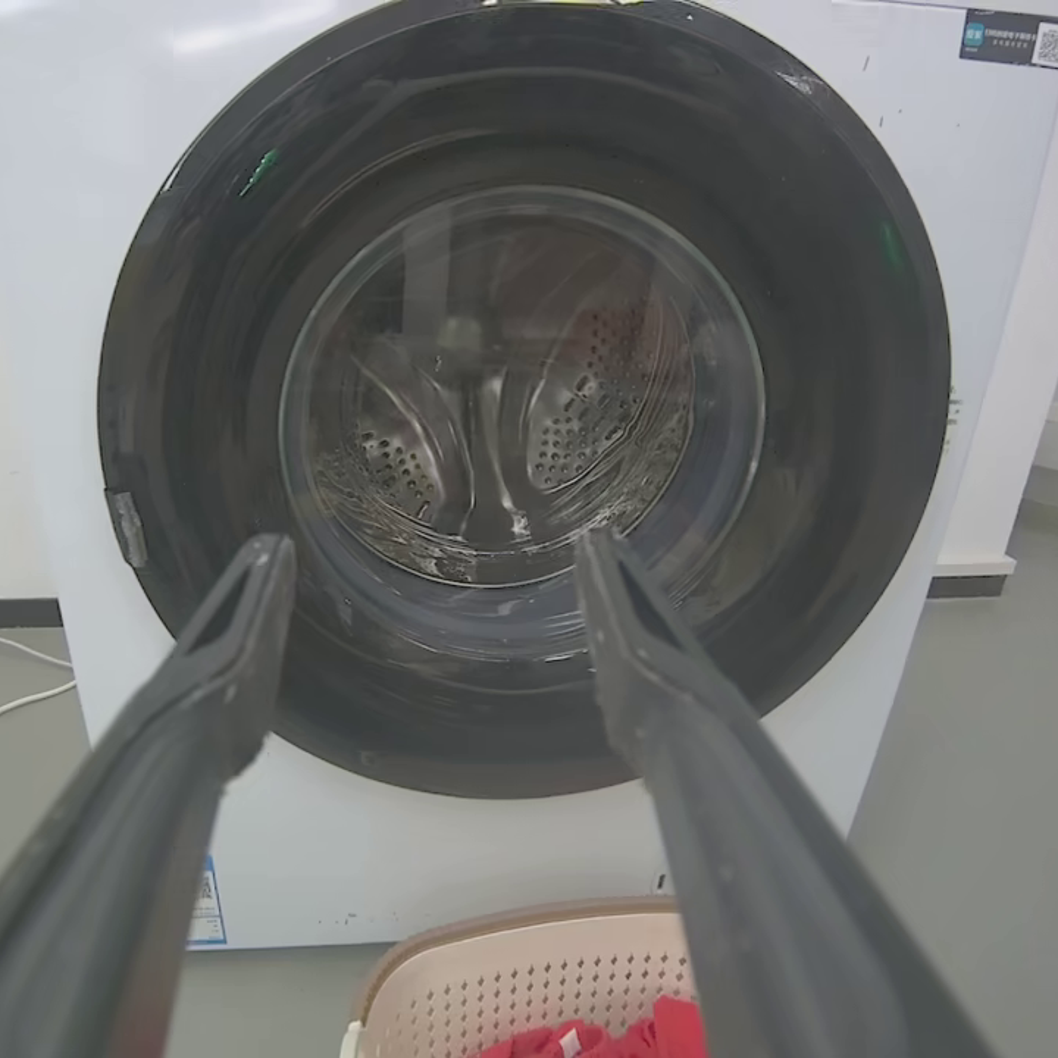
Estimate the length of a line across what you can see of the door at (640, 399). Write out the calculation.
True span ~ 47.7 cm
Opposite edges: (97, 399), (948, 399)
Span in the image = 948 - 97 = 851 px
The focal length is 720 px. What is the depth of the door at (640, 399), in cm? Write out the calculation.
Depth = focal length * true span / span in the image = 720 * 47.7 / 851 = 40.4 cm
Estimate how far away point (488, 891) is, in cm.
60.3
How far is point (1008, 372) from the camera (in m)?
1.109
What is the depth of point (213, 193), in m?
0.354
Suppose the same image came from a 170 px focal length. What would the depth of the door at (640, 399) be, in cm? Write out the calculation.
Depth = focal length * true span / span in the image = 170 * 47.7 / 851 = 9.5 cm
